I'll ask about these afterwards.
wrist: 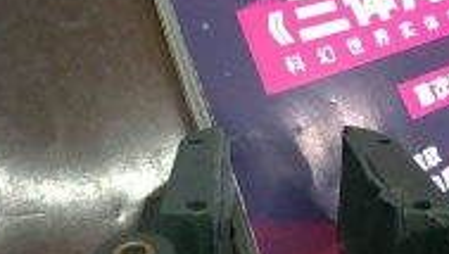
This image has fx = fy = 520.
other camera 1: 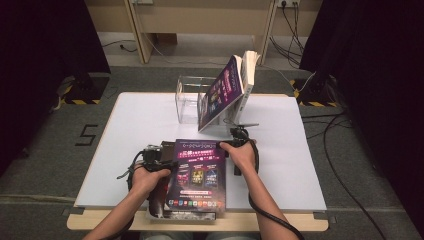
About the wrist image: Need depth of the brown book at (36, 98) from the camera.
Roughly 11.0 cm
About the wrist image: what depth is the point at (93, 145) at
Roughly 10.9 cm
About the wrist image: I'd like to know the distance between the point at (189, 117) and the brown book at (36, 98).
Roughly 3.3 cm
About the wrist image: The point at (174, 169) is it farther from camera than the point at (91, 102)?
No
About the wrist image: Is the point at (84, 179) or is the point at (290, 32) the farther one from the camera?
The point at (290, 32)
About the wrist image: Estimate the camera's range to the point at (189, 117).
Roughly 11.9 cm
